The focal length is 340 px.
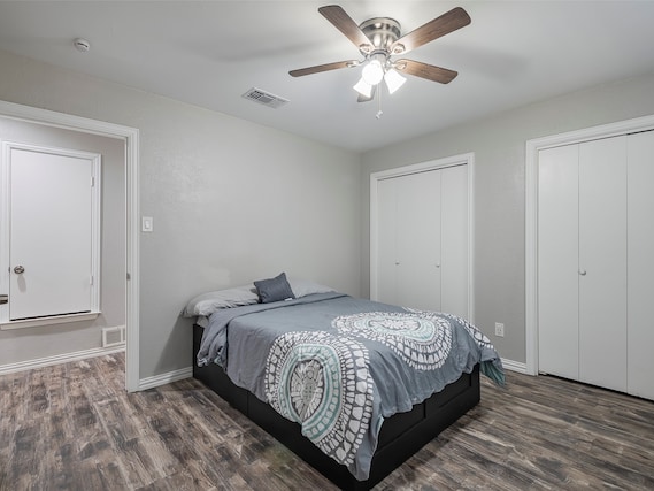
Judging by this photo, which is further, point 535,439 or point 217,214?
point 217,214

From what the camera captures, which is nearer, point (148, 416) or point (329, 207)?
point (148, 416)

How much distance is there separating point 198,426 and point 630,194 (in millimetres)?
3574

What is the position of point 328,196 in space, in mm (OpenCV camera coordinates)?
(16, -617, 4246)

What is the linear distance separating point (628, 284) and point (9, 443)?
171 inches

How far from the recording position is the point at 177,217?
2.99m

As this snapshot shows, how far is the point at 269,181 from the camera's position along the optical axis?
365 cm

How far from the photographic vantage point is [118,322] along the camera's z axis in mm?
3815

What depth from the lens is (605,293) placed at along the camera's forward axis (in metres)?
2.73

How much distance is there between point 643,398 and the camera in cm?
257

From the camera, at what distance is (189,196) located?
3.06 m

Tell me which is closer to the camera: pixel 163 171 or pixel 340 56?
pixel 340 56

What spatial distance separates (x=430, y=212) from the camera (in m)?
3.83

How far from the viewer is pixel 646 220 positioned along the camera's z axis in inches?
100

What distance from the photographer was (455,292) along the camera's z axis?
3.61 metres

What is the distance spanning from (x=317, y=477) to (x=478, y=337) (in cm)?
145

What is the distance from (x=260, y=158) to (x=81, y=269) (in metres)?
2.21

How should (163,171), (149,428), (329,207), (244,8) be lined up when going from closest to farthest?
1. (244,8)
2. (149,428)
3. (163,171)
4. (329,207)

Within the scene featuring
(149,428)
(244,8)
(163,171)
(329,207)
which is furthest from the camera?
(329,207)

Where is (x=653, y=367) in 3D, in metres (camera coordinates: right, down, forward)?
(2.44, 0.91, 2.52)

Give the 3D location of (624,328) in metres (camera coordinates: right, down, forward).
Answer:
(2.33, 0.65, 2.65)

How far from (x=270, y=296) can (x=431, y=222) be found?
199cm

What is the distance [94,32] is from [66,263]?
7.92 feet
